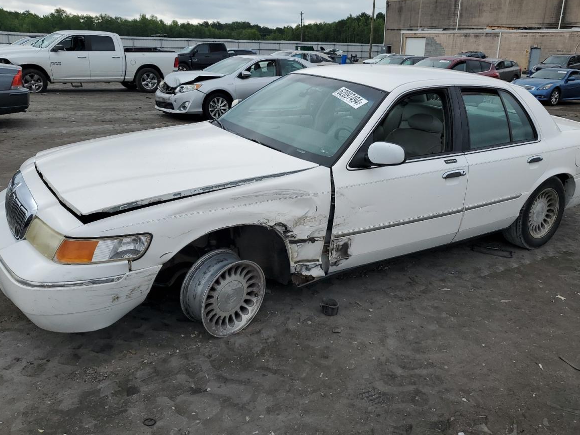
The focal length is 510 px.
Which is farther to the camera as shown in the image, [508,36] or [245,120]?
[508,36]

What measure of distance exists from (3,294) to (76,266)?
141cm

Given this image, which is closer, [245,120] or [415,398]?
[415,398]

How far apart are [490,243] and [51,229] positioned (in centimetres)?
400

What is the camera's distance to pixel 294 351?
3.18 m

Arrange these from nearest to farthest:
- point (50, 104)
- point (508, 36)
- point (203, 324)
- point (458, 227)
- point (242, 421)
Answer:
point (242, 421) < point (203, 324) < point (458, 227) < point (50, 104) < point (508, 36)

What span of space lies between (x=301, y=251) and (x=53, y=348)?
162 cm

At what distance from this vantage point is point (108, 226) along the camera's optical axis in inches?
105

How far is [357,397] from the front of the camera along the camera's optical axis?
2799 millimetres

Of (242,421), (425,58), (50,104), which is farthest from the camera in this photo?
(425,58)

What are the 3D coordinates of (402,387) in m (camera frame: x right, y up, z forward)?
(0.64, -0.97, 2.89)

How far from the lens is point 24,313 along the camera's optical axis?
2773mm

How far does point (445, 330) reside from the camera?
3508mm

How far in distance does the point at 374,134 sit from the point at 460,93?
3.25 ft

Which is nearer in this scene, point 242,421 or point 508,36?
point 242,421

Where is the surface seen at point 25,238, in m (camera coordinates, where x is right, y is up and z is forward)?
(-1.49, -0.12, 2.90)

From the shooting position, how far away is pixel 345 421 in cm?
262

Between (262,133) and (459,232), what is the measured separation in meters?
1.79

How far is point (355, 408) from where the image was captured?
2.71m

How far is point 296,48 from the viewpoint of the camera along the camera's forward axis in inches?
1516

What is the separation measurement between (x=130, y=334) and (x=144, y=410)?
2.41 feet

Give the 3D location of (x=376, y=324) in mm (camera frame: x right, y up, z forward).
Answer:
(602, -745, 3535)

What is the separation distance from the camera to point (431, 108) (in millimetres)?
3981
